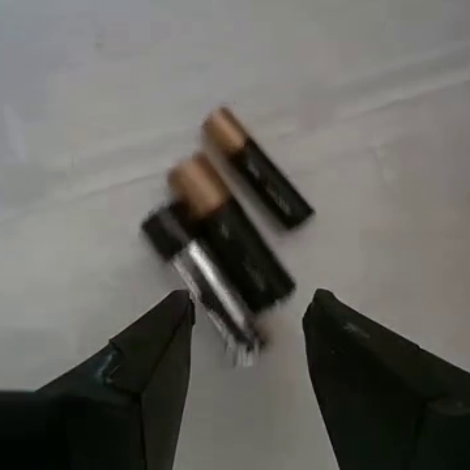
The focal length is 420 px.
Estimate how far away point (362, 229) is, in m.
0.146
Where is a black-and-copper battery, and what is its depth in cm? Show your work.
Location: (225, 131)
Endpoints: (210, 114), (302, 222)
Span in pixels = √((302 - 210)² + (222 - 114)²) = 142 px
Physical span ≈ 4.6 cm
Depth = focal length × physical span / span in pixels = 420 × 4.6 / 142 = 13.6 cm
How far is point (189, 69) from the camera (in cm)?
14.6
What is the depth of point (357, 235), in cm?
14.5
